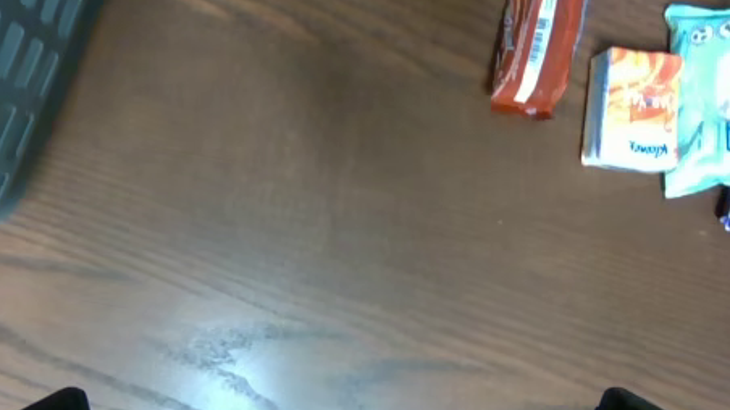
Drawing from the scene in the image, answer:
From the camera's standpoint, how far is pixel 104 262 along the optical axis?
1.064 ft

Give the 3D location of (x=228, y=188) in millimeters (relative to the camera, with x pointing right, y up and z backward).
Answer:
(-88, 11, -337)

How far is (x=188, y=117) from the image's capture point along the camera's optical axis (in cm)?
33.5

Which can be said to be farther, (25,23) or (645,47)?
(645,47)

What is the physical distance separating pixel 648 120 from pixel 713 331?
164 mm

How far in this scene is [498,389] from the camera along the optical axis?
1.163 feet

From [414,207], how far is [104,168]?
202 millimetres

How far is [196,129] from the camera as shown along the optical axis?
13.20 inches

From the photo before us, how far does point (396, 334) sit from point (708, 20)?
0.286m

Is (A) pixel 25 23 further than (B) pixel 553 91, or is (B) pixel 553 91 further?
(B) pixel 553 91

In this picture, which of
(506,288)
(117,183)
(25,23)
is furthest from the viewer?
(506,288)

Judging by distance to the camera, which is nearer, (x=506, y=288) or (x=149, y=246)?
(x=149, y=246)

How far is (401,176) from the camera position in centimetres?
35.2

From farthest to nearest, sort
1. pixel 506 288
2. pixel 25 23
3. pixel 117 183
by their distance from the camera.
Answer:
pixel 506 288 > pixel 117 183 > pixel 25 23

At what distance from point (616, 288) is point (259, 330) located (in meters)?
0.246

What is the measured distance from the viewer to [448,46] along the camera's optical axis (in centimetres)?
35.9

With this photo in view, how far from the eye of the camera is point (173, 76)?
33.5 centimetres

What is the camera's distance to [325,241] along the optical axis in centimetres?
34.3

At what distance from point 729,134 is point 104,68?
394mm

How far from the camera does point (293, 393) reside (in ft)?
1.103

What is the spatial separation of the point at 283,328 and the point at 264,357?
23mm

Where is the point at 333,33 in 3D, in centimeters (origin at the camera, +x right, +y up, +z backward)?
(-2.1, 11.3, -35.0)

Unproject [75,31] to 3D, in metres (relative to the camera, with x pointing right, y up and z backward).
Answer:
(-0.173, 0.103, -0.308)
